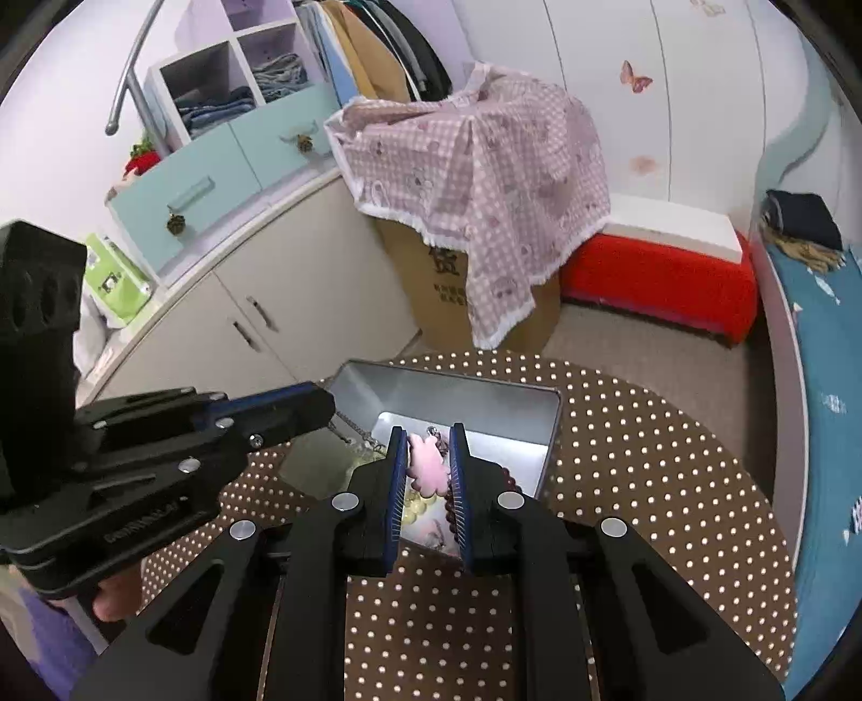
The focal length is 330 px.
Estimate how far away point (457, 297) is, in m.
1.033
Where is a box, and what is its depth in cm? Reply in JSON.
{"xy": [432, 276], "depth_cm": 102.7}
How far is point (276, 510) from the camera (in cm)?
23.5
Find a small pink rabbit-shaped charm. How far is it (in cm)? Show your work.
Position in the image: (429, 473)
Edges: (426, 498), (430, 435)
Span in pixels = sqrt((430 - 426)^2 + (498 - 435)^2) = 63 px
True span ≈ 2.5 cm
Distance = focal length * true span / span in pixels = 330 * 2.5 / 63 = 13.1 cm
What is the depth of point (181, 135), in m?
0.528
